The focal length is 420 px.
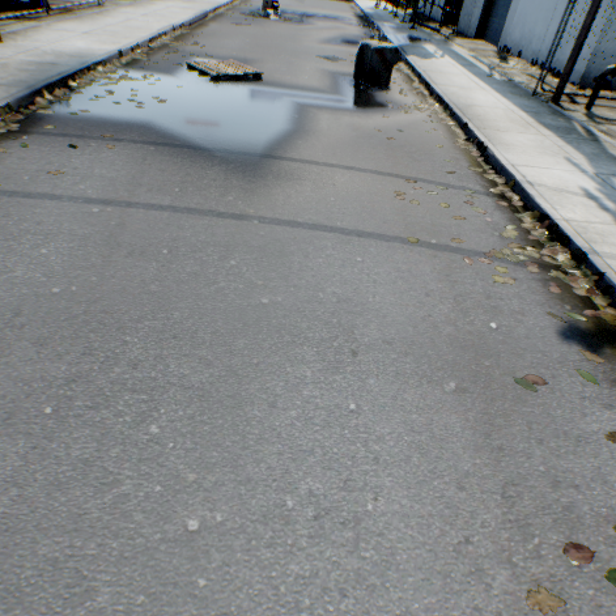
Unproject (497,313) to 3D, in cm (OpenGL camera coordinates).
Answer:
(176, -5, -380)

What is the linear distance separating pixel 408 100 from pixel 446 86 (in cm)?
147

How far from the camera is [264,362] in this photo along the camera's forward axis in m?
3.09

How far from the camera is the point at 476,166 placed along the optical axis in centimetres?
690

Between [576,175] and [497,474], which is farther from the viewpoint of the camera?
[576,175]

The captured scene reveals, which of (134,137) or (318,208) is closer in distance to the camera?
(318,208)

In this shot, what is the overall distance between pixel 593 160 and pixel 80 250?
7.92 meters

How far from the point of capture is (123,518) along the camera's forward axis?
215cm

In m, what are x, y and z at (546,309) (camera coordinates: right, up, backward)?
(2.28, -0.02, -3.91)

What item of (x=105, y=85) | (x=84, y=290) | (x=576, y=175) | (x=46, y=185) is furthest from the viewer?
(x=105, y=85)

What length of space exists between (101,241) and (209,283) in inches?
49.9

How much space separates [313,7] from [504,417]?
107 ft

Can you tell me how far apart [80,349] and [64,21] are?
46.0 ft

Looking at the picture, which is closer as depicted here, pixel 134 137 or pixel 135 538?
pixel 135 538

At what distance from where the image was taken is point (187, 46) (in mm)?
12764

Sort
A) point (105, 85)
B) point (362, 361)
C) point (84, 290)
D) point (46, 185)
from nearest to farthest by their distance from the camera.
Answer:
point (362, 361) < point (84, 290) < point (46, 185) < point (105, 85)

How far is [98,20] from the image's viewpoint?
44.6ft

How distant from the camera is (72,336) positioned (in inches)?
124

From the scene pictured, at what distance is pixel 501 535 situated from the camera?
2209mm

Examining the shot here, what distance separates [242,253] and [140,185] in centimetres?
195

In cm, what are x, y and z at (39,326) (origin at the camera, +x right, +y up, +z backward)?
(-200, -14, -321)

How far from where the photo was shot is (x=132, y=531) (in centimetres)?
211

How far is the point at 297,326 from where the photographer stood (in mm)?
3435
